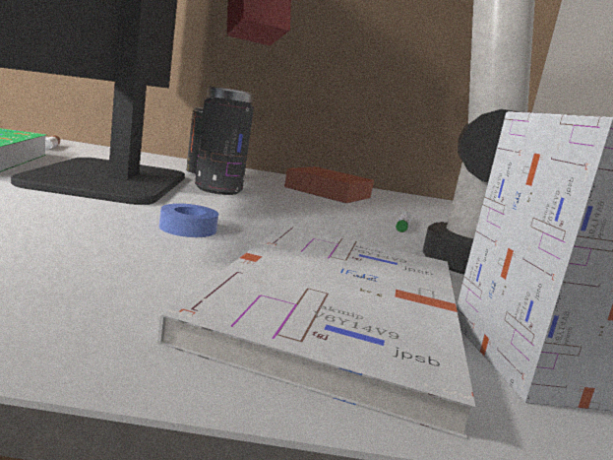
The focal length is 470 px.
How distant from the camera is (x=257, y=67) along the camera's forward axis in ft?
2.891

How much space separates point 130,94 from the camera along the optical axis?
567 millimetres

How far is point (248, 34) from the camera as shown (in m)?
0.519

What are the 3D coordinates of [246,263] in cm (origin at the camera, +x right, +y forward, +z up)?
(-4.6, 35.1, -2.5)

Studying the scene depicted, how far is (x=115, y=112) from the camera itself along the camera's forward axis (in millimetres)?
572

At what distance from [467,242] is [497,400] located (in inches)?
8.97

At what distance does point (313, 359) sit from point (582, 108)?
2815 mm

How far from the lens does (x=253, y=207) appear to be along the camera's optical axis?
0.611 m

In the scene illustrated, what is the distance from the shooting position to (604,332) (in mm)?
260

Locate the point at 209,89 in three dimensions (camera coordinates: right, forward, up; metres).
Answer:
(-0.134, 0.626, 0.193)

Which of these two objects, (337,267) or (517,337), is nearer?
(517,337)

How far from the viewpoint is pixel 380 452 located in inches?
8.15

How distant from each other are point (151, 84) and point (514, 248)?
62.9 centimetres

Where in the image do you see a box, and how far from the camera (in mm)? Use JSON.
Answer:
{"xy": [574, 258], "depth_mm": 245}

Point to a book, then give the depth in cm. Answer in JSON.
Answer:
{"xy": [336, 325], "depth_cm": 27.7}

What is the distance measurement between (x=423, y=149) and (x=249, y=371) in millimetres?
768

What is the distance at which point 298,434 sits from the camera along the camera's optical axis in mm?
208
